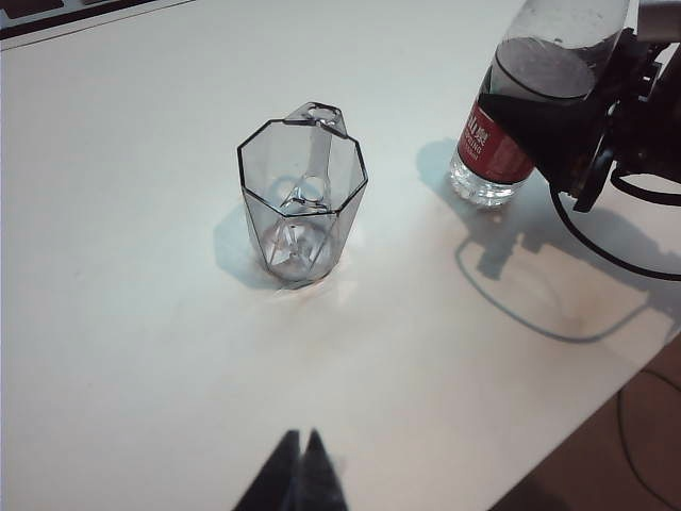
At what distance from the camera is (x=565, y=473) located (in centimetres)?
32.9

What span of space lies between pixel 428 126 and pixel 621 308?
0.237m

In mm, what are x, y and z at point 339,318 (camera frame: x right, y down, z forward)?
(-7, 46, 359)

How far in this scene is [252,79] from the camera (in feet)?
1.559

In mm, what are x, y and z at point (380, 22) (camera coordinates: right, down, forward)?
(35, -264, 548)

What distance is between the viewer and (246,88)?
46.7 cm

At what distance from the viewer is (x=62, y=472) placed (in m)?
0.287

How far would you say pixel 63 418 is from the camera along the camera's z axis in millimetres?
302

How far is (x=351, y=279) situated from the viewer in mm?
378

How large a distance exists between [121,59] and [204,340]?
11.90 inches

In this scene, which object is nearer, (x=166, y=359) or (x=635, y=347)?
(x=166, y=359)

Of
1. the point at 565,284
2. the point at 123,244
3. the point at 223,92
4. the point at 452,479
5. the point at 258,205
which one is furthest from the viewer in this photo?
the point at 223,92

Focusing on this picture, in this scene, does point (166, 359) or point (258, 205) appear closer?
point (258, 205)

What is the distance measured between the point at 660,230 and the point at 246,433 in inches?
15.81

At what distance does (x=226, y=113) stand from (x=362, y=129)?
0.128 metres

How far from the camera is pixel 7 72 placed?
43.8 centimetres

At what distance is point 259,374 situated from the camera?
33.1 centimetres
